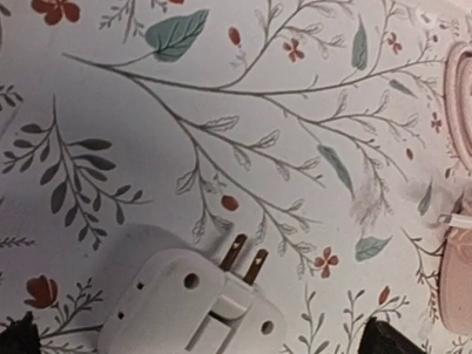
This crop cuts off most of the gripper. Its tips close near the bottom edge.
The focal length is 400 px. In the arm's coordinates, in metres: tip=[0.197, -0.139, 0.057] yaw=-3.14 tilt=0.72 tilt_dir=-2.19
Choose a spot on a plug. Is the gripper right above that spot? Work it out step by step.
Plug: pixel (191, 338)
Where the gripper would land: (152, 312)
Error right in the picture ≈ 0.015 m
Error up in the picture ≈ -0.012 m
Picture right, in the arm's axes = (cos(yaw), sin(yaw)) = (cos(-3.14), sin(-3.14)) = (-1.000, -0.002)
Picture up, in the arm's axes = (-sin(yaw), cos(yaw)) = (0.002, -1.000)
Move = error right · picture right + error up · picture up = 0.015 · (-1.000, -0.002) + (-0.012) · (0.002, -1.000) = (-0.015, 0.012) m
Target = tip + move = (0.197, -0.139) + (-0.015, 0.012) = (0.182, -0.127) m
Length of the move = √((-0.015)² + 0.012²) = 0.019 m
Lined up (within 0.02 m)? 0.019 < 0.02, so yes
